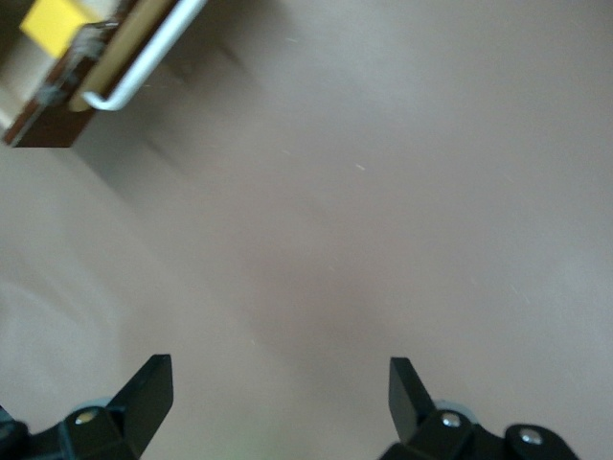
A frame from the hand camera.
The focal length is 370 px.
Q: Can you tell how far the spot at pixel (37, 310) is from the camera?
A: 62.0 centimetres
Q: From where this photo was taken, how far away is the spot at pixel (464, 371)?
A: 52.6 centimetres
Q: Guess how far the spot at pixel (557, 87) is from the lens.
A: 44.6 centimetres
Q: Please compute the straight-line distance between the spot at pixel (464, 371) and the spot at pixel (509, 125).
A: 34.1 centimetres
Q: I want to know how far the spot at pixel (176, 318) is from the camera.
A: 58.2 centimetres
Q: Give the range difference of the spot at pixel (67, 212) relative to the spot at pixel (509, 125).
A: 11.6 centimetres
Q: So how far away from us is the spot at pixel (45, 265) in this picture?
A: 60.2 centimetres
